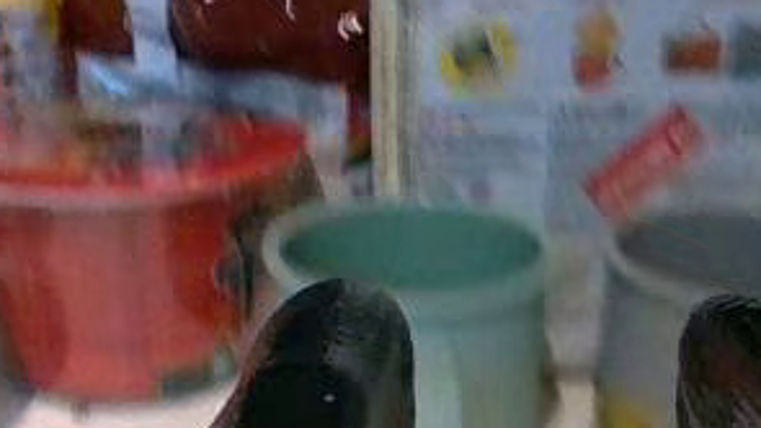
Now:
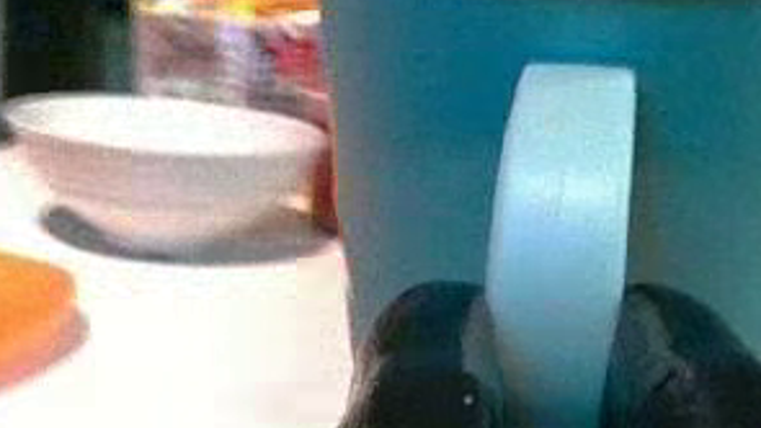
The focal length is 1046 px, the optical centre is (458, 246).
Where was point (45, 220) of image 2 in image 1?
out of view
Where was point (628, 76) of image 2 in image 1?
moved
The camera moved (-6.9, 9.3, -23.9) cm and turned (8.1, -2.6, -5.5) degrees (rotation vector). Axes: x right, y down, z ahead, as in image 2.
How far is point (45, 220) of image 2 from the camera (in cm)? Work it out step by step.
Match in image 1: out of view, so can't triangulate
Depth: about 54.4 cm
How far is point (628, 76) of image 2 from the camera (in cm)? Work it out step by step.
Match in image 1: it moved, so can't triangulate
Depth: about 10.7 cm
